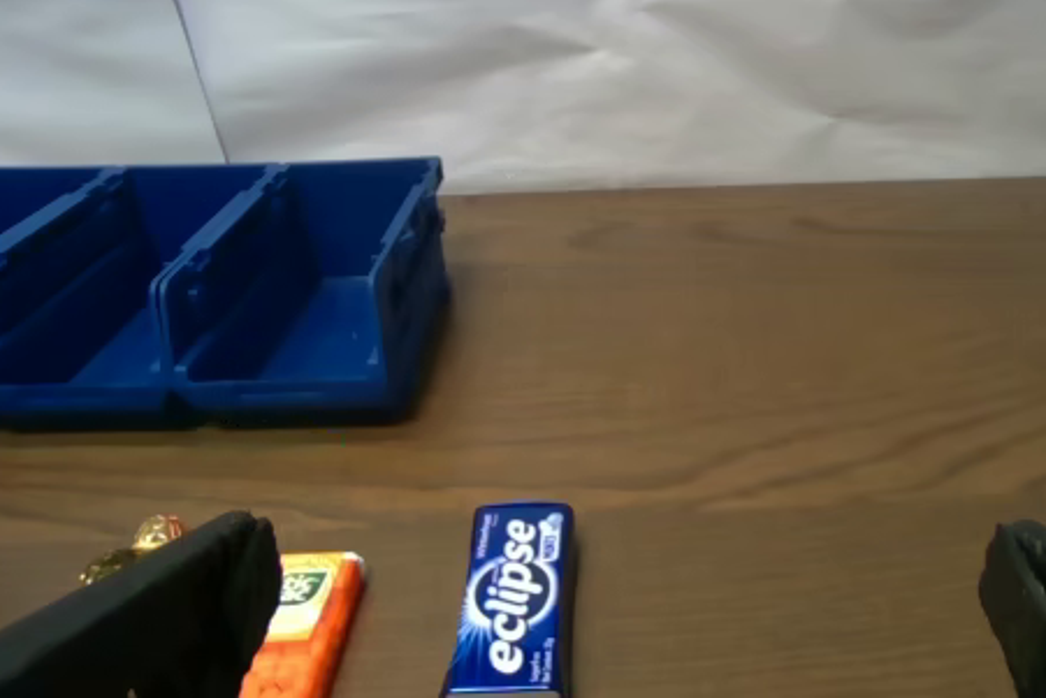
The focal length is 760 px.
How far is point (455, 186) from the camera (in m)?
0.618
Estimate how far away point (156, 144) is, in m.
0.586
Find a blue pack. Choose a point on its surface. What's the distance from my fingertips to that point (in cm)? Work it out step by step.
Where the fingertips would meet: at (640, 521), depth ≈ 9.9 cm
Blue pack: at (511, 659), depth ≈ 24.4 cm
Ahead = object depth - fingertip depth = 24.4 - 9.9 = 14.5 cm
Right of the fingertips ≈ -4.1 cm
Down from the fingertips ≈ 8.9 cm
Total distance = √(ahead² + right² + down²) = √(14.5² + (-4.1)² + 8.9²) = 17.5 cm
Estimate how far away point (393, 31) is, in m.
0.550
